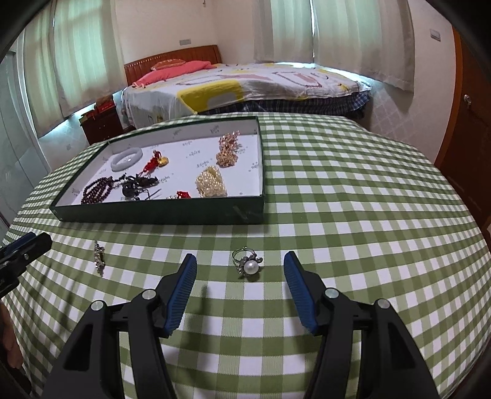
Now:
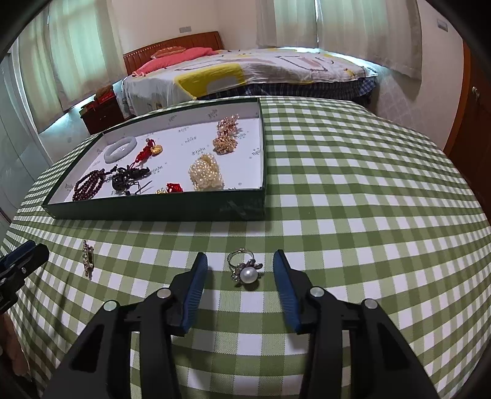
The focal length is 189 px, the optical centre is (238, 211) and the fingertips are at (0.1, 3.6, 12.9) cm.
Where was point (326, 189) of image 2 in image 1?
[316, 198]
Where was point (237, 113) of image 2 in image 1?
[237, 129]
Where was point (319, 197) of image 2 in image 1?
[310, 205]
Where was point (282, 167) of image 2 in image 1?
[277, 179]
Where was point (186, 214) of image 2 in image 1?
[194, 217]
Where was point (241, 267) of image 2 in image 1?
[245, 260]
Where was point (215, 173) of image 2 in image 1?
[220, 183]
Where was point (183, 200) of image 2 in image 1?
[192, 205]
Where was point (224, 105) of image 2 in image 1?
[225, 121]
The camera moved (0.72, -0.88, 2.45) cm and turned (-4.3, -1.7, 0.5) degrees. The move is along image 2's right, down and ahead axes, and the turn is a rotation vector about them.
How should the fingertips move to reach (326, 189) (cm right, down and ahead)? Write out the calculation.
Same point in image 1: (316, 198)
Lens distortion: small
Without the rotation = (316, 198) rotated by (4.3, 1.7, -0.5) degrees = (323, 183)
Shift in y = 183 - 189 = -6 px, too small to triangulate
Depth: about 16.5 cm
Right of the camera: about 8.3 cm
Down from the camera: about -2.1 cm
From the fingertips = (right, down, depth) - fingertips = (8.3, -2.1, 16.5) - (0.1, 3.6, 12.9) = (8.2, -5.7, 3.6) cm
If I closed now, would that point be between the fingertips? no
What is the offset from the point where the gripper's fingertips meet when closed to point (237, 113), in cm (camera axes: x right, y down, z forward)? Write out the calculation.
Same point in image 1: (237, 129)
Lens distortion: too large to triangulate
Depth: about 27.2 cm
Right of the camera: about -0.3 cm
Down from the camera: about -15.7 cm
From the fingertips = (right, down, depth) - fingertips = (-0.3, -15.7, 27.2) - (0.1, 3.6, 12.9) = (-0.4, -19.3, 14.3) cm
If I closed now, would that point be between the fingertips? no
